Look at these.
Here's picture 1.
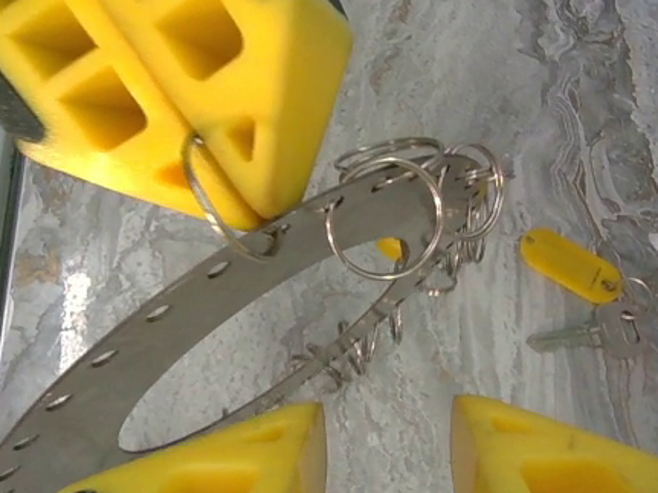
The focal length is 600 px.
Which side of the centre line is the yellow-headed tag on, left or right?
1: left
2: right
2: right

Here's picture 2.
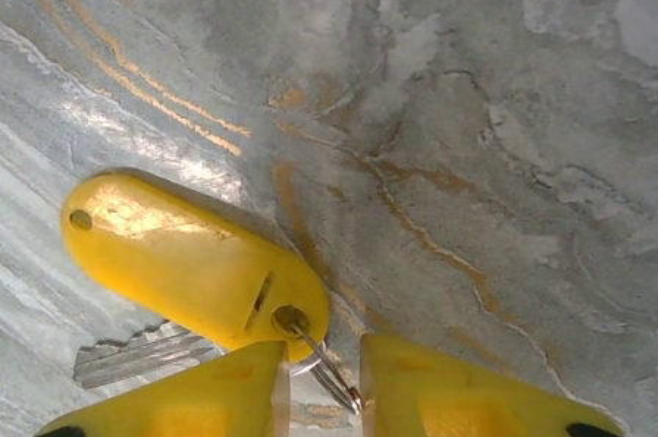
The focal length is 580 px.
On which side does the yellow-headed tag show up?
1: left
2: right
1: left

